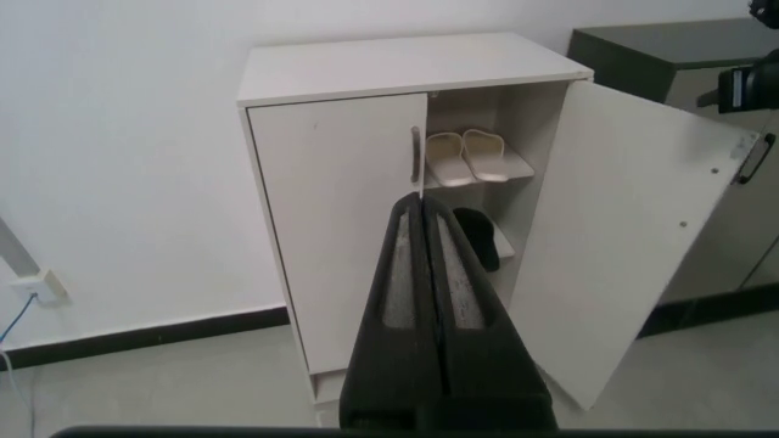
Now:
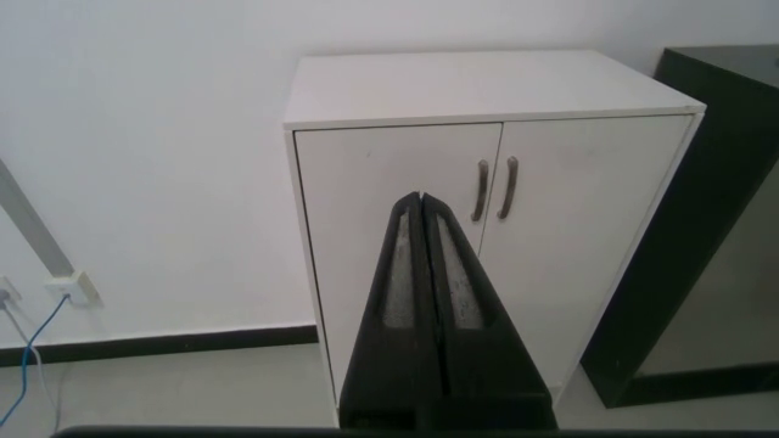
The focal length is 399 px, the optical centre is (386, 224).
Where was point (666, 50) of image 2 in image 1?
[574, 31]
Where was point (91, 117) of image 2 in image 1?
[51, 114]
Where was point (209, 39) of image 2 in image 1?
[163, 35]
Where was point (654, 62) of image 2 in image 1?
[566, 42]
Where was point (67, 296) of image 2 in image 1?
[34, 295]
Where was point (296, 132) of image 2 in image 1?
[249, 108]
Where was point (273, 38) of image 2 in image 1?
[223, 32]
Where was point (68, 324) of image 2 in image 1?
[37, 324]
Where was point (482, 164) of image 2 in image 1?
[414, 130]
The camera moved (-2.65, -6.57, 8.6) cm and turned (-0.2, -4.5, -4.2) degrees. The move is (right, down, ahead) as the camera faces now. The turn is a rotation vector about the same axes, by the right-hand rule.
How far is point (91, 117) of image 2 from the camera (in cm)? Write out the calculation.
In image 1: (51, 114)
Lens distortion: small
Without the rotation = (51, 114) rotated by (0.2, 4.5, 4.2) degrees = (109, 97)
Parallax in y = 97 − 117 = -20 px
Pixels from centre = 97 − 224 = -127 px
Depth = (focal length × move down − pixels from centre × move ahead) ÷ parallax = (399 × (-6.57) − (-127) × 8.6) ÷ (-20) = (-2621.43 − (-1092.2)) ÷ (-20) = -1529.23 ÷ (-20) = 76.5 cm
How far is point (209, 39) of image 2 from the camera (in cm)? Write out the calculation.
In image 1: (163, 35)
Lens distortion: small
Without the rotation = (163, 35) rotated by (0.2, 4.5, 4.2) degrees = (216, 26)
Parallax in y = 26 − 39 = -13 px
Pixels from centre = 26 − 224 = -198 px
Depth = (focal length × move down − pixels from centre × move ahead) ÷ parallax = (399 × (-6.57) − (-198) × 8.6) ÷ (-13) = (-2621.43 − (-1702.8)) ÷ (-13) = -918.63 ÷ (-13) = 70.7 cm
